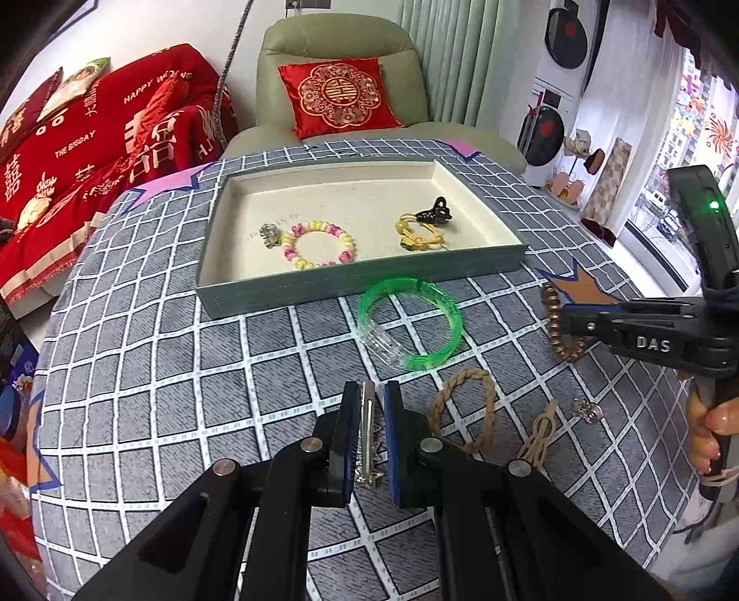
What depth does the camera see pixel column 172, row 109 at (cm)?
60.5
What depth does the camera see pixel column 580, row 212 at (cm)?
177.5
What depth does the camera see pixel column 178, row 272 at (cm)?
22.8
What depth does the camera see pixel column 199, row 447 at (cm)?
13.8
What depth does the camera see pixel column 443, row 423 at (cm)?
16.5
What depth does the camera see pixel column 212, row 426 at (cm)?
14.7
